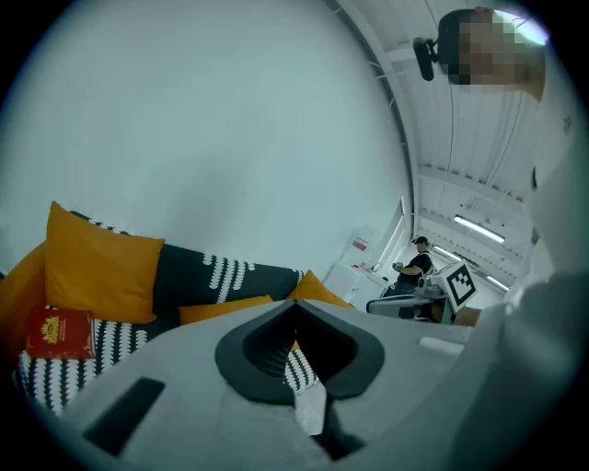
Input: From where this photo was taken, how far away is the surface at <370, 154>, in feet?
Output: 3.8 feet
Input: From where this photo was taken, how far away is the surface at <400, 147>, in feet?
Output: 4.9 feet
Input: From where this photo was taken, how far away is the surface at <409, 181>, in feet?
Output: 7.0 feet
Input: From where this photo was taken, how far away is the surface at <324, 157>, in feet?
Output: 2.9 feet
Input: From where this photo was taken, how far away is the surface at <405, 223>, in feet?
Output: 11.1 feet
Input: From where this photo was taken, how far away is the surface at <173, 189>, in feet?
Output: 1.5 feet
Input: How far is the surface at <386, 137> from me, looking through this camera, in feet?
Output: 4.0 feet
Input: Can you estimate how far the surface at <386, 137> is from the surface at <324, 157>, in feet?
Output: 3.5 feet
